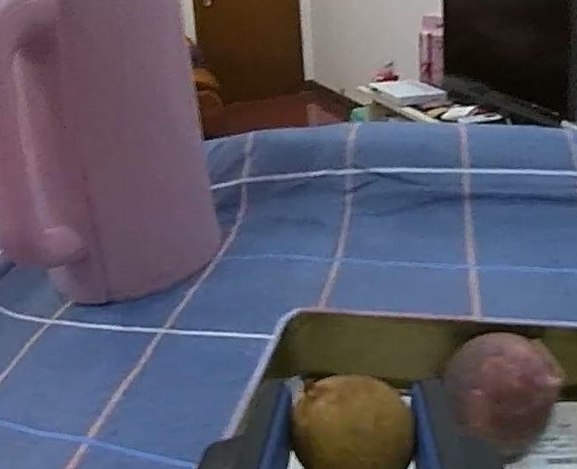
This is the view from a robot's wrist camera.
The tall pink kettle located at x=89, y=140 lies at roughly thirty centimetres from the camera.
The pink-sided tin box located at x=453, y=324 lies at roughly twenty-two centimetres from the camera.
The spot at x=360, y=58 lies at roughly three hundred thirty-nine centimetres from the camera.
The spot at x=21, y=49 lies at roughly twenty-six centimetres from the camera.
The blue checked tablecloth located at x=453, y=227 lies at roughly thirty-seven centimetres from the camera.
